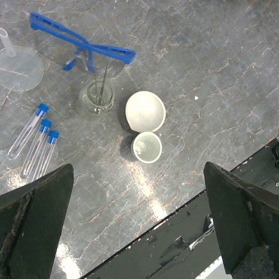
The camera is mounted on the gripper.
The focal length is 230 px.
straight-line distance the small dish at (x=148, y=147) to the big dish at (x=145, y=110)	0.058 m
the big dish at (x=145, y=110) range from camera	0.356 m
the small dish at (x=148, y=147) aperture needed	0.046 m
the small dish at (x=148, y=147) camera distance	0.343 m
